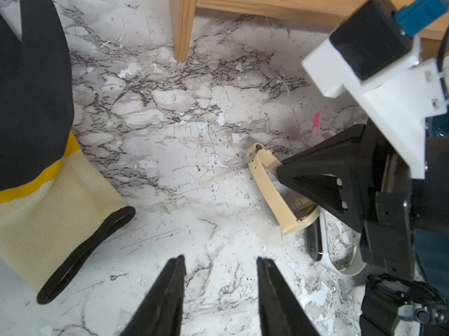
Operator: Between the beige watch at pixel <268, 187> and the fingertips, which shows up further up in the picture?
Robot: The beige watch at pixel <268, 187>.
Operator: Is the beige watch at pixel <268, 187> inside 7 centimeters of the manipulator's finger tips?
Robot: No.
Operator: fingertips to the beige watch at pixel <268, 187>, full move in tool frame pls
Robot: Right: 4.2 centimeters, down: 3.3 centimeters and forward: 9.4 centimeters.
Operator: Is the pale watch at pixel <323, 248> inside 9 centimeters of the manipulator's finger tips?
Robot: No.
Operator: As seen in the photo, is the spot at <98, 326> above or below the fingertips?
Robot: Below.
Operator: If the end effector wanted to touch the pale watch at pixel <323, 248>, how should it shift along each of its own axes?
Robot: Right: 9.0 centimeters, down: 8.0 centimeters and forward: 7.4 centimeters.
